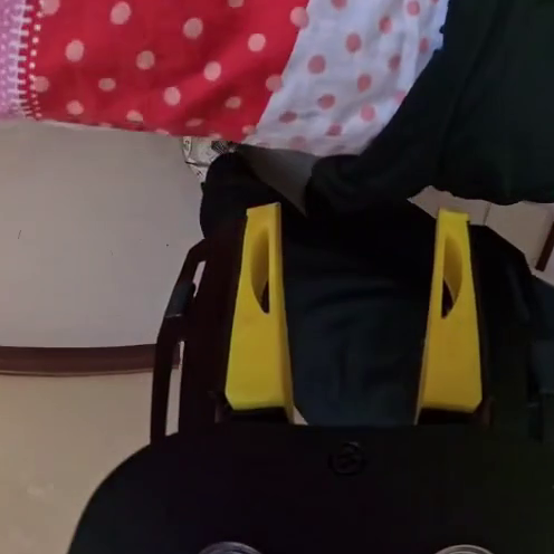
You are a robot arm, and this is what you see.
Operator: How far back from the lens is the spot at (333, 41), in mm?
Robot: around 123 mm
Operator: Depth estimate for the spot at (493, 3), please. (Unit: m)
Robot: around 0.115 m
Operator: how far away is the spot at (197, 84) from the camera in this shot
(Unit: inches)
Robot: around 5.1 in
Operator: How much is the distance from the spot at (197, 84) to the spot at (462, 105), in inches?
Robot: around 6.5 in
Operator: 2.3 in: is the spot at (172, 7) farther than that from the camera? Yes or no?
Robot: yes
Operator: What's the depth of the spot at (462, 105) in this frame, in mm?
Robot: around 160 mm
